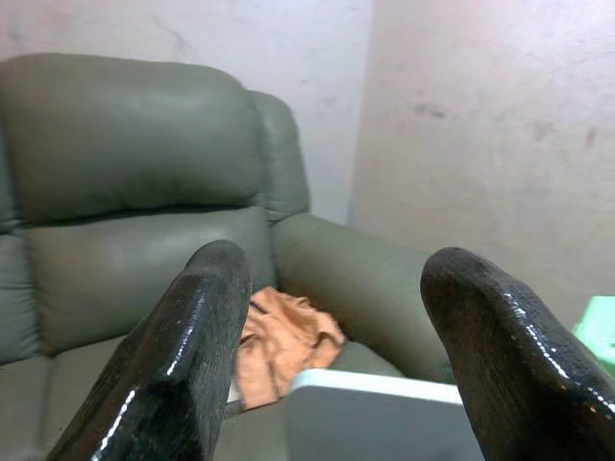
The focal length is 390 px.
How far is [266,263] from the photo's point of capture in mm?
979

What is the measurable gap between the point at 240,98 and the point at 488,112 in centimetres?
65.9

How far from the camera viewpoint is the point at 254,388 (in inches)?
26.95

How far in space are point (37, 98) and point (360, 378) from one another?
845 mm

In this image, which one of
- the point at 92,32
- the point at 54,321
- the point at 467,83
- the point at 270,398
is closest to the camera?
the point at 270,398

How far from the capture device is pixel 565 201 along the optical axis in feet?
2.97

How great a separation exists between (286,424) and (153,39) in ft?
3.35

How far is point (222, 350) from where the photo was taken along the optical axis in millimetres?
75

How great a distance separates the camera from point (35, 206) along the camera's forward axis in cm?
81.5

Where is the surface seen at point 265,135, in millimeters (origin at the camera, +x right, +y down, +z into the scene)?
(-122, -249, 1052)

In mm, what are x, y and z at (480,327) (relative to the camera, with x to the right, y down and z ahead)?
(32, 19, 74)

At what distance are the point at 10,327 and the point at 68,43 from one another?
2.200ft

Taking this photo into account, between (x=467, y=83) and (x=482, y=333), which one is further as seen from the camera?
(x=467, y=83)

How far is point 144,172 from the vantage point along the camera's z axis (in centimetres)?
84.5

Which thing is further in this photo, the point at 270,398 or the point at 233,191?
the point at 233,191

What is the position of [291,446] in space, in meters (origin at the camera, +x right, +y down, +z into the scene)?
(-0.022, 0.249, 0.441)

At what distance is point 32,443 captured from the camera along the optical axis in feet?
1.84

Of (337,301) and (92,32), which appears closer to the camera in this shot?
(337,301)

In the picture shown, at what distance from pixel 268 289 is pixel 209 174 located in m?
0.30

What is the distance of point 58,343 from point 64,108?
0.49m

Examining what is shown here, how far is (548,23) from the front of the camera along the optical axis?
89.7 centimetres

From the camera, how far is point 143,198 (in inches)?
34.10

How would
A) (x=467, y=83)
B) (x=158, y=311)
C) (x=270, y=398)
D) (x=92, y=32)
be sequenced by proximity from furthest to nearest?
(x=467, y=83), (x=92, y=32), (x=270, y=398), (x=158, y=311)
